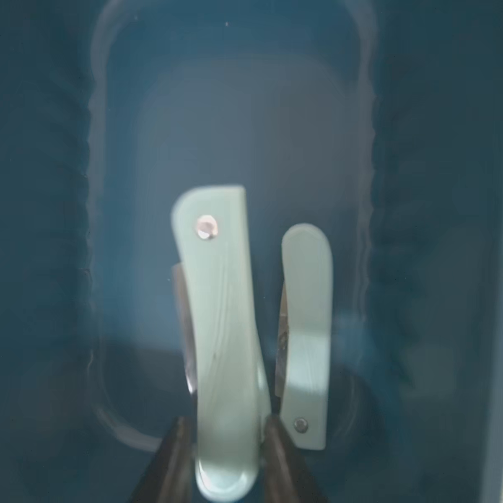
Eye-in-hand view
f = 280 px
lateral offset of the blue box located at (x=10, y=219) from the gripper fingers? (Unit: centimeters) That's 8.6 cm left.
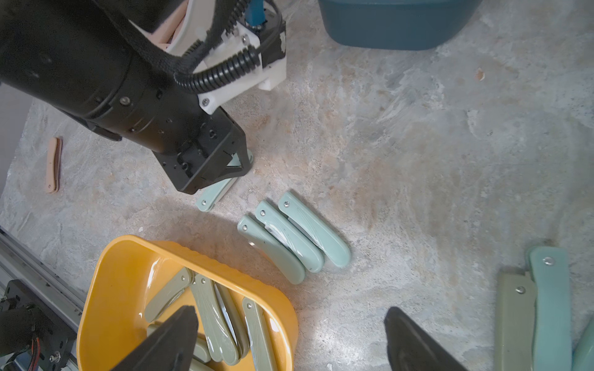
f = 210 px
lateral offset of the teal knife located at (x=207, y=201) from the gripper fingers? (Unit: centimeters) That's 11.2 cm left.
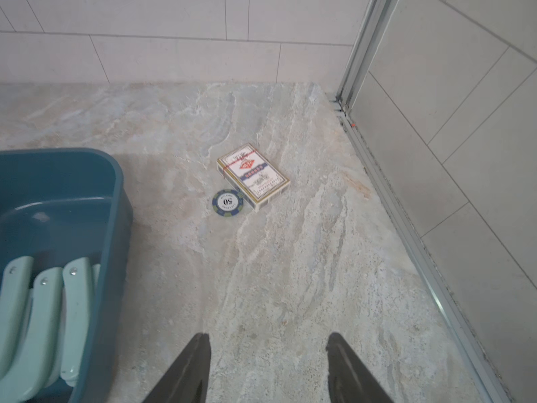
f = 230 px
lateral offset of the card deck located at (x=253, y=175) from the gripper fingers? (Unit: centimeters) That's 2.1 cm left.
